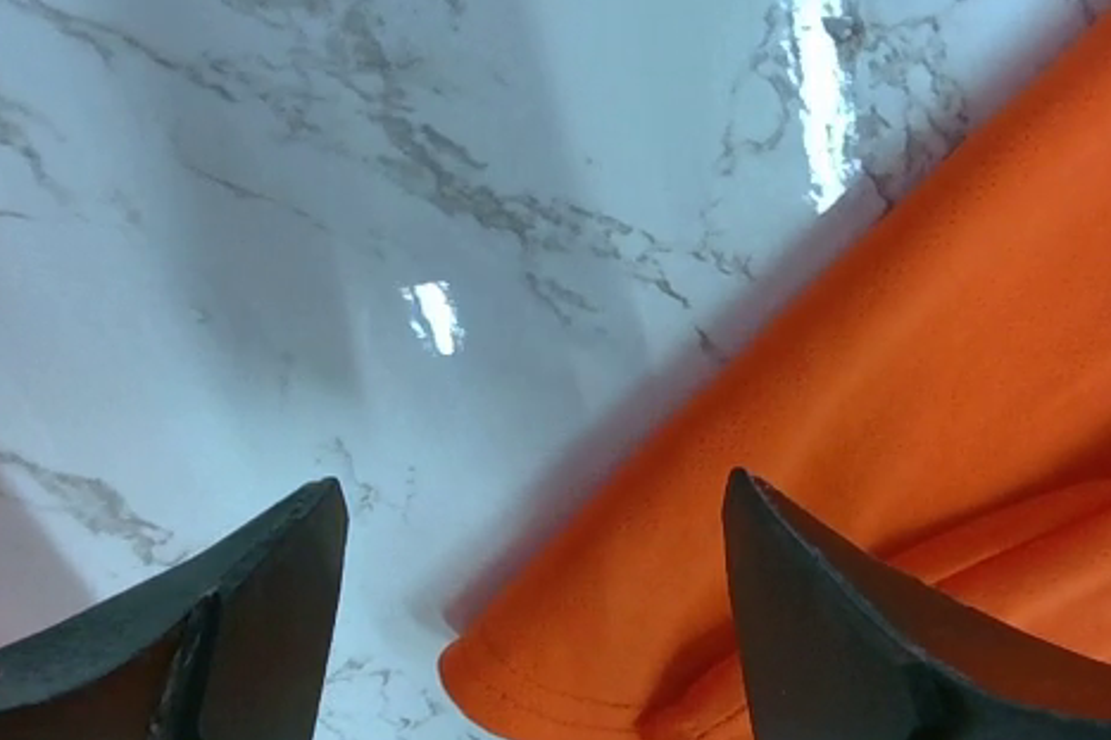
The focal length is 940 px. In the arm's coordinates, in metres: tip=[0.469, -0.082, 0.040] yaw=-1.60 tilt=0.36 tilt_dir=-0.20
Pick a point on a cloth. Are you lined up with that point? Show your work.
Cloth: pixel (1026, 393)
Spot straight below the gripper: (521, 409)
Gap right in the picture ~ 0.094 m
Gap up in the picture ~ 0.002 m
Picture right, in the arm's axes = (cos(yaw), sin(yaw)) = (cos(-1.60), sin(-1.60)) = (-0.029, -1.000)
Picture up, in the arm's axes = (-sin(yaw), cos(yaw)) = (1.000, -0.029)
Move = gap right * picture right + gap up * picture up = 0.094 * (-0.029, -1.000) + 0.002 * (1.000, -0.029) = (-0.001, -0.094) m
Target = tip + move = (0.469, -0.082) + (-0.001, -0.094) = (0.468, -0.176) m
Length of the move = sqrt((-0.001)**2 + (-0.094)**2) = 0.094 m
Lined up (within 0.02 m)? 0.094 >= 0.02, so no
